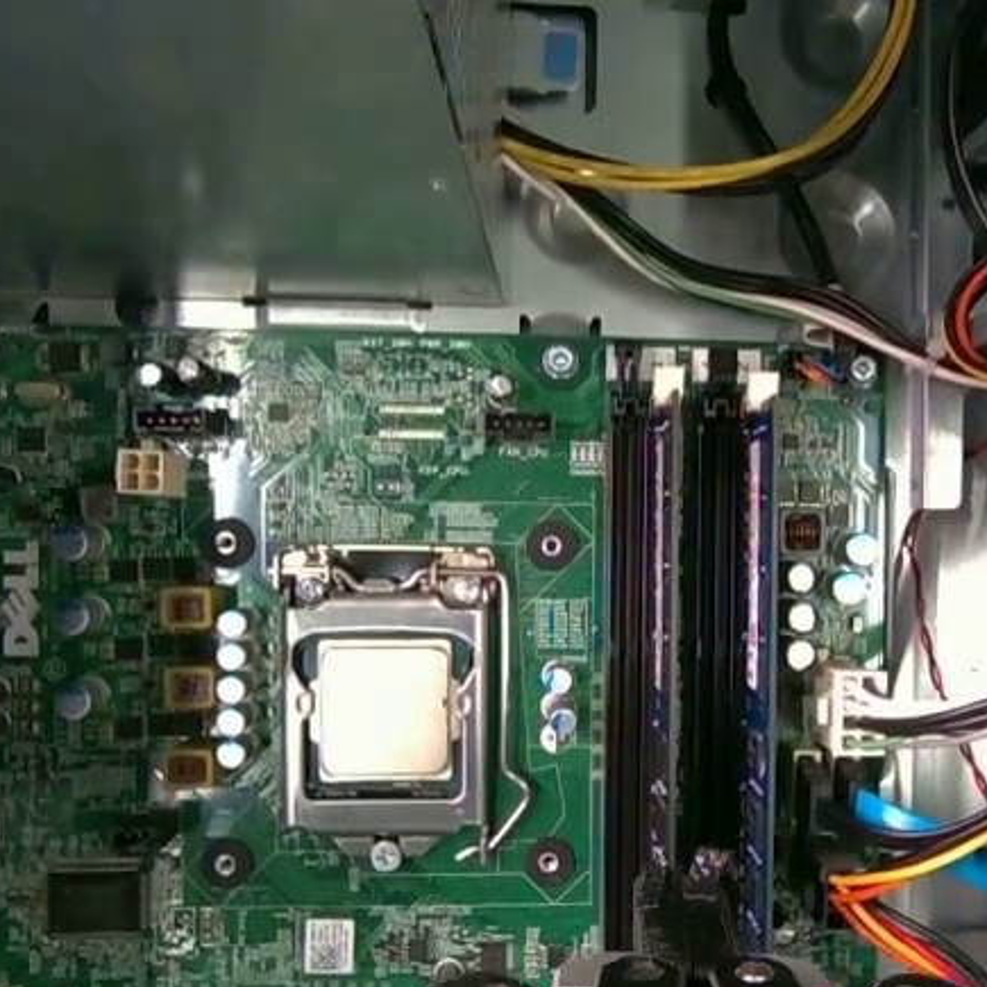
<question>I'm about to grab the CPU socket seen at (393, 640). How wide is it? Reply in plain English.</question>
<answer>About 50 mm, judging by the image.</answer>
